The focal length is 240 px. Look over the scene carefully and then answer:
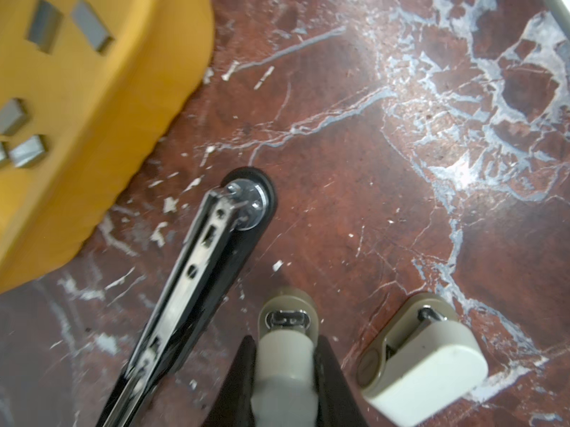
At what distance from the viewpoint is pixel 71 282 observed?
19.2 centimetres

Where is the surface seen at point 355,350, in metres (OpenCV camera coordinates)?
(0.045, 0.082, 0.153)

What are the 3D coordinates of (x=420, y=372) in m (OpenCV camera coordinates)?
(0.062, 0.067, 0.109)

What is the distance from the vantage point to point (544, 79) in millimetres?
114

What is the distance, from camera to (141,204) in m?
0.169

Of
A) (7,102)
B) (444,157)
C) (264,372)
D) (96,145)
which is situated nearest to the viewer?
(264,372)

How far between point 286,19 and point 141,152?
0.360ft

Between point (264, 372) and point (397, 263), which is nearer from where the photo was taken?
point (264, 372)

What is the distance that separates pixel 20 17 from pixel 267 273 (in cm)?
23.0

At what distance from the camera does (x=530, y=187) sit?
12.1cm

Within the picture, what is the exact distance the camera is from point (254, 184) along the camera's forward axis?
141 millimetres

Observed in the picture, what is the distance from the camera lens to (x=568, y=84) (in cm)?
11.2

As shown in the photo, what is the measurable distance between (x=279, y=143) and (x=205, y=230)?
0.063 metres

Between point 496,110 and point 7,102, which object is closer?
point 496,110

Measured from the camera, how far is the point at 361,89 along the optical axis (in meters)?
0.130

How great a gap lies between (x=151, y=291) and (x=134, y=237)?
0.128 ft

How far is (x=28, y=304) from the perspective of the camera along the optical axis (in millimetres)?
205
